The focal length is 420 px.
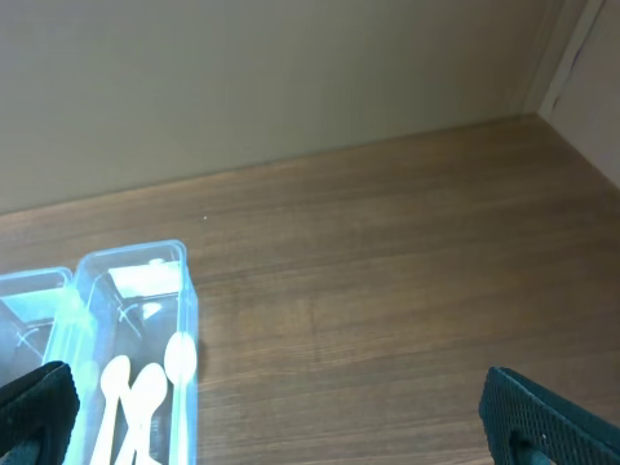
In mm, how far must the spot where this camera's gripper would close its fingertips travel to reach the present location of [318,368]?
407

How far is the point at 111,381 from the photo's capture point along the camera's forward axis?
47.5 centimetres

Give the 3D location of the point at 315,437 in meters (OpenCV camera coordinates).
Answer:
(0.005, 0.211, 0.433)

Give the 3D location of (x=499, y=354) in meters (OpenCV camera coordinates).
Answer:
(0.212, 0.137, 0.486)

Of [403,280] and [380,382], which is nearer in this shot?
[380,382]

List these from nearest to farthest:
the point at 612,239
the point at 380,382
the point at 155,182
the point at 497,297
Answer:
the point at 380,382 < the point at 497,297 < the point at 612,239 < the point at 155,182

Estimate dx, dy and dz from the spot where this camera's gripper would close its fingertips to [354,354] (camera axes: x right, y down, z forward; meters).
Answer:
(0.059, 0.107, 0.398)

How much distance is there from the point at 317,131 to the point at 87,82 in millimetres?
357

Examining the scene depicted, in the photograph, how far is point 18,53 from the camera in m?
0.504

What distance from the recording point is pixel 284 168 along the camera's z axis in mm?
722

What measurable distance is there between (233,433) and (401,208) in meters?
0.389

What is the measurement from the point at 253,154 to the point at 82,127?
27.1 cm

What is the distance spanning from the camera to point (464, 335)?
1.651 ft

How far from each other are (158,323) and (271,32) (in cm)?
41.8

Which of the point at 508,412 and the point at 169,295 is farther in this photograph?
the point at 169,295

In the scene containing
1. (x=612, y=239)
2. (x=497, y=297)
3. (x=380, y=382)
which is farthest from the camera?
(x=612, y=239)

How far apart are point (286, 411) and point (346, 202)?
0.329 metres

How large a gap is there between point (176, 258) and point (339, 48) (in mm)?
375

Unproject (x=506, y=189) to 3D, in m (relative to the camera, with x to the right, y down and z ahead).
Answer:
(0.299, -0.066, 0.661)

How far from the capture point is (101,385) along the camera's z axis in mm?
475

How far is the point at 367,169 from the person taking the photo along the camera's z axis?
707mm

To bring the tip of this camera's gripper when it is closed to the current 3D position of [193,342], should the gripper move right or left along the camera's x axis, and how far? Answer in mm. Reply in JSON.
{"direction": "left", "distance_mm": 131}

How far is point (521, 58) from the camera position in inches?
27.20

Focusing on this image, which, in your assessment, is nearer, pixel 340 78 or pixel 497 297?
pixel 497 297

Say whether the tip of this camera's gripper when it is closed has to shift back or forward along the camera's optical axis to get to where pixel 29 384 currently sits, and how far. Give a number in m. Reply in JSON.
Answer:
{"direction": "back", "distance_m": 0.020}

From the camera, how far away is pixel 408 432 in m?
0.435

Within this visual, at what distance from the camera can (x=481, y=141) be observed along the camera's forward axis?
0.741 m
